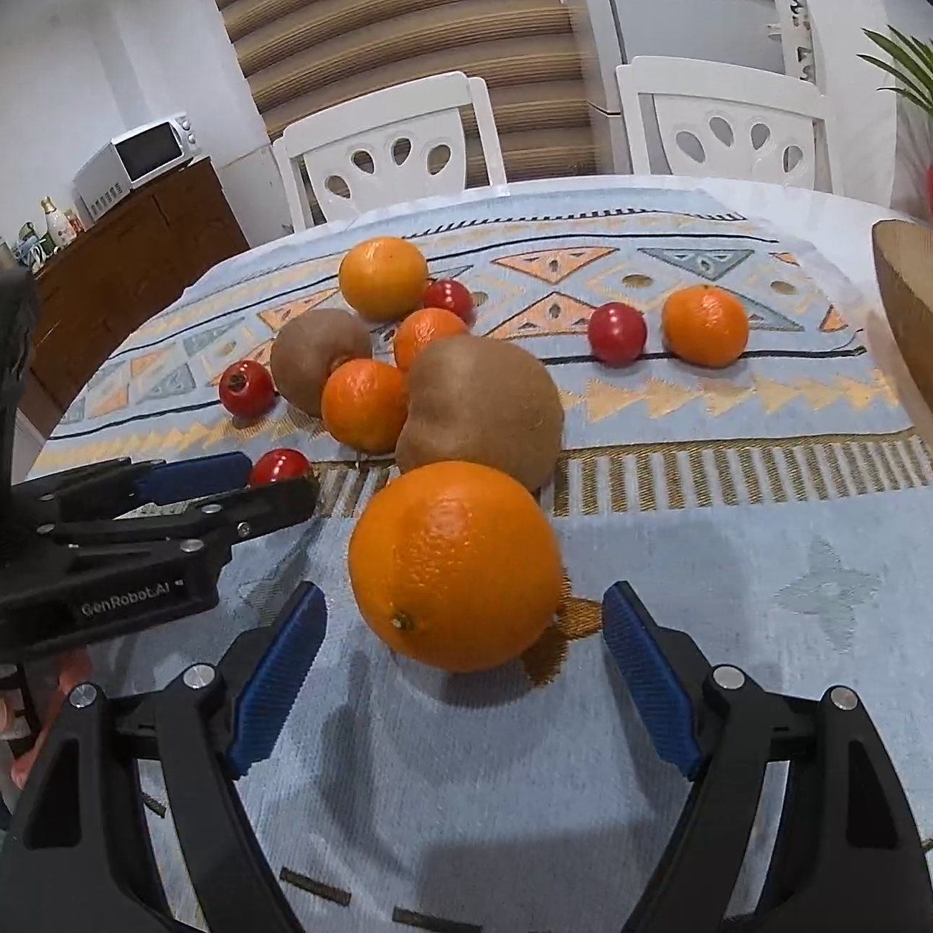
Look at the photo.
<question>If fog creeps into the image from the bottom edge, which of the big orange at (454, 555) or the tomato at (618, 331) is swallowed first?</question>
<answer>the big orange</answer>
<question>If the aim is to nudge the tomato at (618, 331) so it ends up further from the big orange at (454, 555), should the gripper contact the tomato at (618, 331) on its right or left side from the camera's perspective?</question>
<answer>left</answer>
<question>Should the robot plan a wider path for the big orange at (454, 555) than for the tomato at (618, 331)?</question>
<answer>yes</answer>
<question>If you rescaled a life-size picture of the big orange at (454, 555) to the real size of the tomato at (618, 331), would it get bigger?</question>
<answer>no</answer>
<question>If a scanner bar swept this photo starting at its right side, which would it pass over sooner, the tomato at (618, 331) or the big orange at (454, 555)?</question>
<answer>the tomato</answer>
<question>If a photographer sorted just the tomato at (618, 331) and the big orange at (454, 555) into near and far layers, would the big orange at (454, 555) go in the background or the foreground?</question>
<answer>the foreground</answer>
